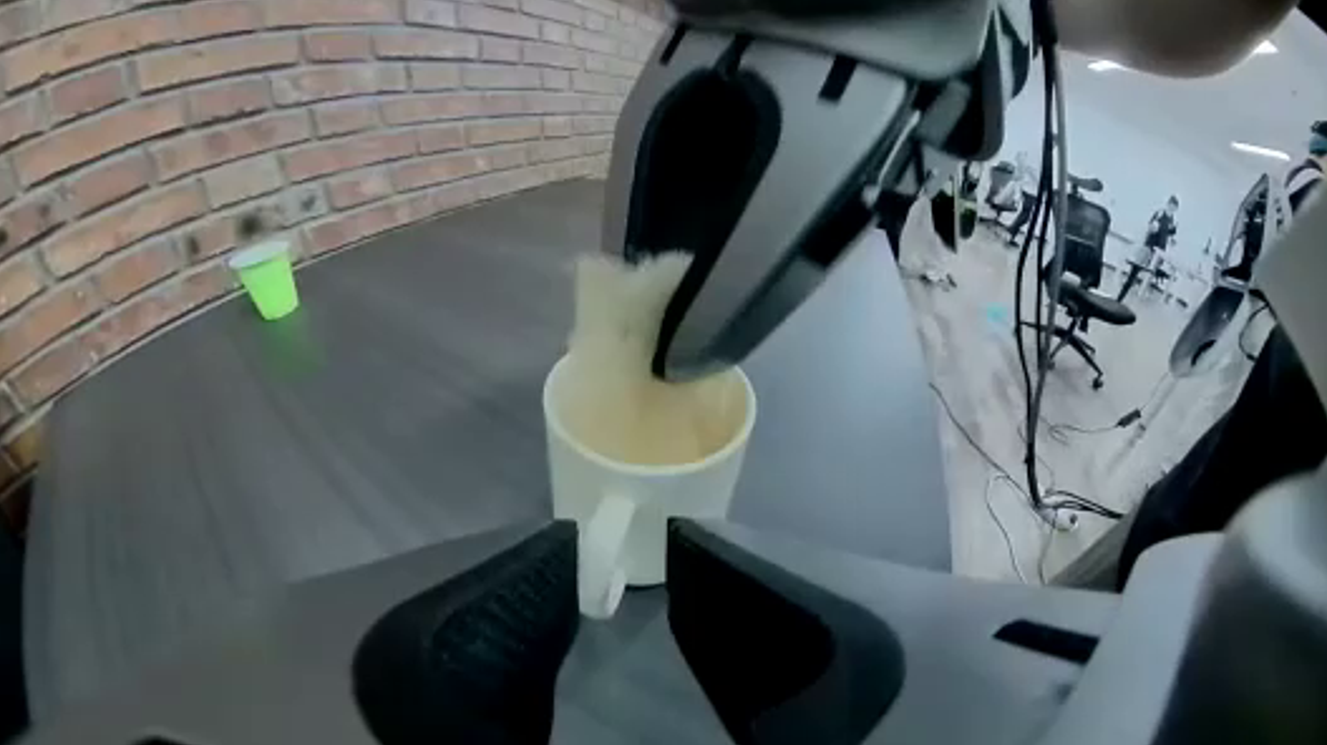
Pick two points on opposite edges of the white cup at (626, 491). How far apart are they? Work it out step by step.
Actual span ≈ 7.1 cm
Edges: (552, 486), (728, 499)
Span in the image = √((728 − 552)² + (499 − 486)²) = 176 px
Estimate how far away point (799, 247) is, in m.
0.092
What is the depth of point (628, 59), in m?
1.126
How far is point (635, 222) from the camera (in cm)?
13.2
